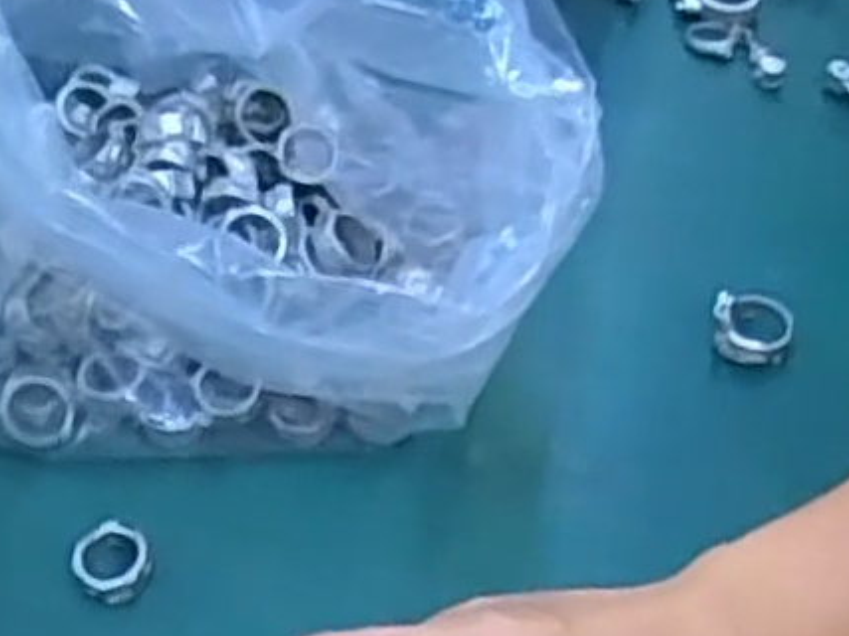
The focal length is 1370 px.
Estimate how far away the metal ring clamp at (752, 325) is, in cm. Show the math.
Endpoints: (712, 330), (794, 330)
True span: about 2.7 cm
Span in pixels = 794 - 712 = 82 px
Depth = focal length * true span / span in pixels = 1370 * 2.7 / 82 = 45.1 cm
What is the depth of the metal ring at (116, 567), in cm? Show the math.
Endpoints: (111, 519), (111, 606)
True span: about 2.5 cm
Span in pixels = 606 - 519 = 87 px
Depth = focal length * true span / span in pixels = 1370 * 2.5 / 87 = 39.4 cm
